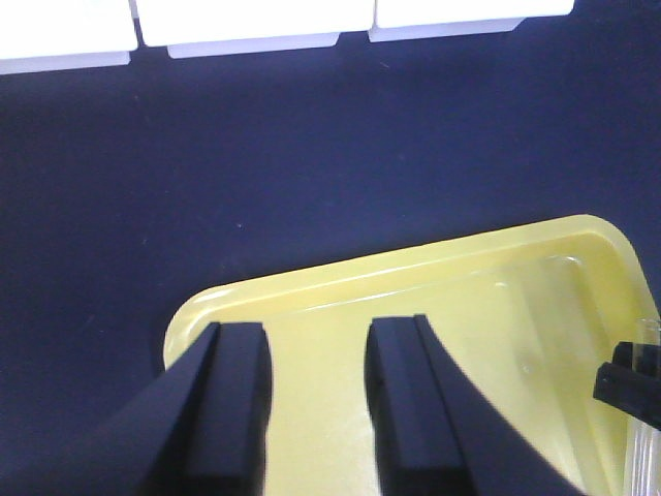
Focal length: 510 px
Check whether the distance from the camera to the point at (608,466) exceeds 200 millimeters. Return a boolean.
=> True
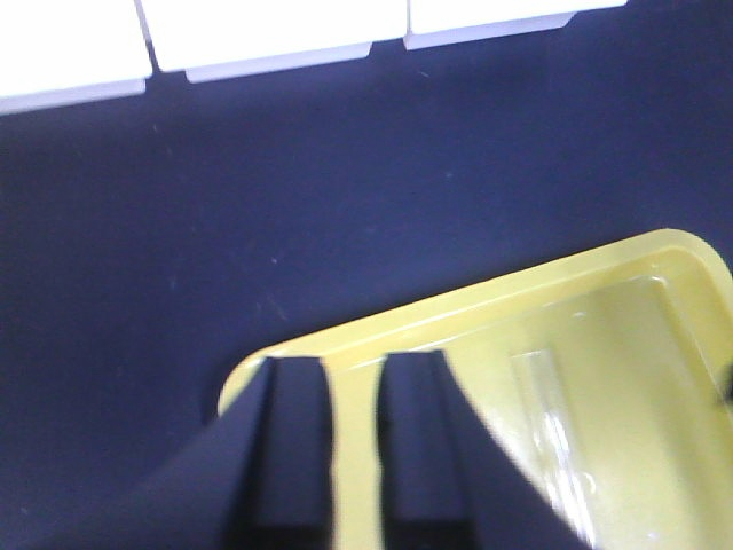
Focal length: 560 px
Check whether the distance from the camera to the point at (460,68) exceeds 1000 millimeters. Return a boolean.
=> False
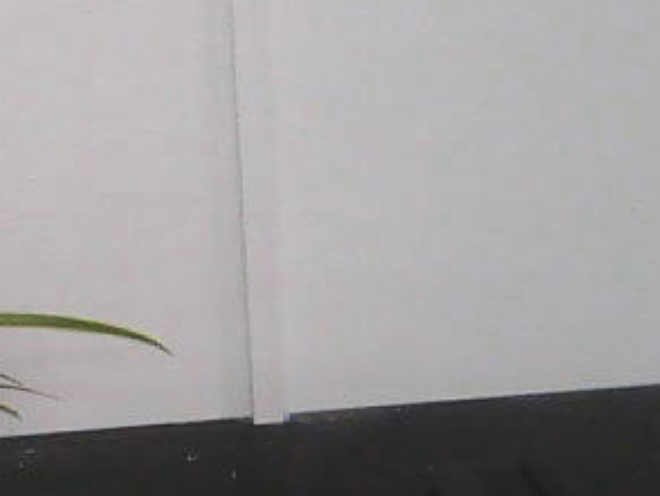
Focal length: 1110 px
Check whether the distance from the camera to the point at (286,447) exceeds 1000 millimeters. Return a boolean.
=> False
